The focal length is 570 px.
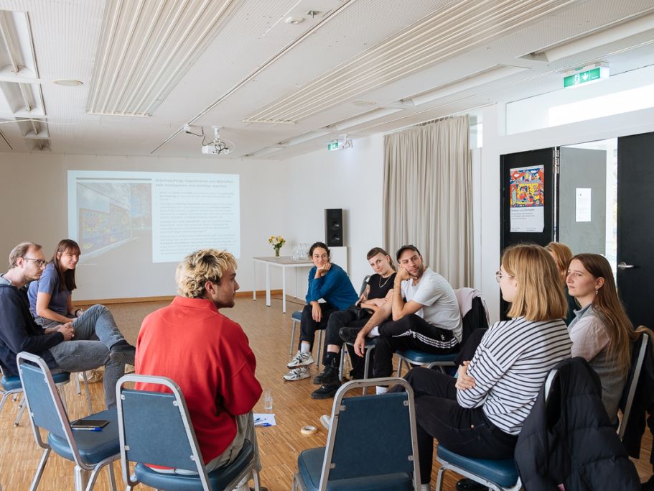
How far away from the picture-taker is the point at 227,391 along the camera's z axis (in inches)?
80.6

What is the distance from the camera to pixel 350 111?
580 centimetres

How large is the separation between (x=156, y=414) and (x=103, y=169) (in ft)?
27.4

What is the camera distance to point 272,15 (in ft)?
9.85

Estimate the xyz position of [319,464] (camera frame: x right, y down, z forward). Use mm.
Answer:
(-26, 784, 2029)

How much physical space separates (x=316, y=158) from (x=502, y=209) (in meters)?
4.16

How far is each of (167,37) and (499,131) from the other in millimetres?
3212

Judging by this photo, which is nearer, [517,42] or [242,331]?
[242,331]

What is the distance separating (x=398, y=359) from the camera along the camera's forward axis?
5.71 metres

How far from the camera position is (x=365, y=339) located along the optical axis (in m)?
4.28

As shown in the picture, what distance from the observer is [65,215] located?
926 centimetres

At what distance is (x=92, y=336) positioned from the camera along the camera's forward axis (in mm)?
3961

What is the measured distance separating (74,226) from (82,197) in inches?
19.5

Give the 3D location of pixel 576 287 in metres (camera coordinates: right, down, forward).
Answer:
(1.23, 0.21, 2.81)

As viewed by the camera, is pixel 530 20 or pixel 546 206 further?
pixel 546 206

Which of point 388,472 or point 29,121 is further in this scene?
point 29,121

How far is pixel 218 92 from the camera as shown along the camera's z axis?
4.80 metres

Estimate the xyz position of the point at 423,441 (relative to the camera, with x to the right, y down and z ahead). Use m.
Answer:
(0.41, 0.82, 2.39)

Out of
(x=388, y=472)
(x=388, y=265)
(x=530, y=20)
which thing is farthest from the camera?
(x=388, y=265)

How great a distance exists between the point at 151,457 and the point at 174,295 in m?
8.26

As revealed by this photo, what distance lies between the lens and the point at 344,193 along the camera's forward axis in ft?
26.5

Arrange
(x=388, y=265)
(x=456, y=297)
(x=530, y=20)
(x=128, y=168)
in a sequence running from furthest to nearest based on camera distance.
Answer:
(x=128, y=168) > (x=388, y=265) > (x=456, y=297) > (x=530, y=20)

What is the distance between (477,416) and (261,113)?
438 centimetres
